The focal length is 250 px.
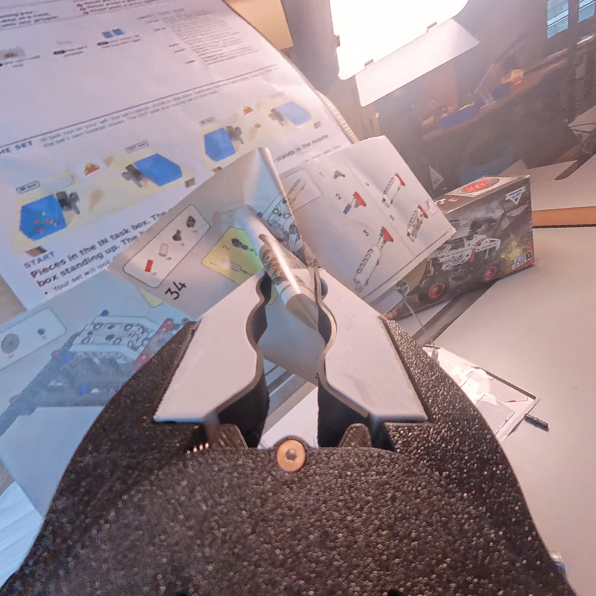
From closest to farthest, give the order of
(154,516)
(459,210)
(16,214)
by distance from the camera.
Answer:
(154,516) → (16,214) → (459,210)

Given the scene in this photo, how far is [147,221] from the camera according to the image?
17.9 centimetres

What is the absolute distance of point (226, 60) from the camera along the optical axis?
0.234 metres

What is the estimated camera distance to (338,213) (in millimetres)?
209

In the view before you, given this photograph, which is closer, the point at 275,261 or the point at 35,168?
the point at 275,261

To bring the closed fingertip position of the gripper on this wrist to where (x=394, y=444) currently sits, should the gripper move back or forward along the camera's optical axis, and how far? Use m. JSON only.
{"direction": "back", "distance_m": 0.094}

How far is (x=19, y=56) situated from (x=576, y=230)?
0.737 meters

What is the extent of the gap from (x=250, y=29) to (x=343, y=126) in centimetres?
14.2

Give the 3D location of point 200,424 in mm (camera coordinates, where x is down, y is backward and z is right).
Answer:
(31, -62, -24)

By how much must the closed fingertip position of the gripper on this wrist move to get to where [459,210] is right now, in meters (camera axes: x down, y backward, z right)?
(-0.111, -0.208, 0.233)

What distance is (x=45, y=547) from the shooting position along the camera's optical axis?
0.142ft

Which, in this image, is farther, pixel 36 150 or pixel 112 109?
pixel 112 109

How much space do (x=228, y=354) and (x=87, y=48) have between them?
0.308 m

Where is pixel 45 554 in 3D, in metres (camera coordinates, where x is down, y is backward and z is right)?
(0.044, -0.043, -0.043)

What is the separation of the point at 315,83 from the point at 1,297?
0.461 m

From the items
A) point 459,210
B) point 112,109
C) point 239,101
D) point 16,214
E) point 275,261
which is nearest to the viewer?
point 275,261

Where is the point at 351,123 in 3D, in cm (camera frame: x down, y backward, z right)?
(-31.1, -44.6, 9.5)

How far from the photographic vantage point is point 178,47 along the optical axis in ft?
0.755

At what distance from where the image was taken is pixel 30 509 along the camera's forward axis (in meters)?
0.796

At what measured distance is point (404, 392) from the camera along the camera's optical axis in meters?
0.069

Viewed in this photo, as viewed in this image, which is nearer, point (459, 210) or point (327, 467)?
point (327, 467)

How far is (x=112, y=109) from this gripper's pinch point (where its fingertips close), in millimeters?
199

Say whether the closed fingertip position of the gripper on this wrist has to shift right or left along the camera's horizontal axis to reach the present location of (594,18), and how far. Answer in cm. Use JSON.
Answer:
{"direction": "right", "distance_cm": 72.6}

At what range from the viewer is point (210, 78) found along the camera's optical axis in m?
0.223

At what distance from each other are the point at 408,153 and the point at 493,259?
0.262 metres

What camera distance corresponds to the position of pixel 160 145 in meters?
0.194

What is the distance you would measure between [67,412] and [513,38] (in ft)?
2.748
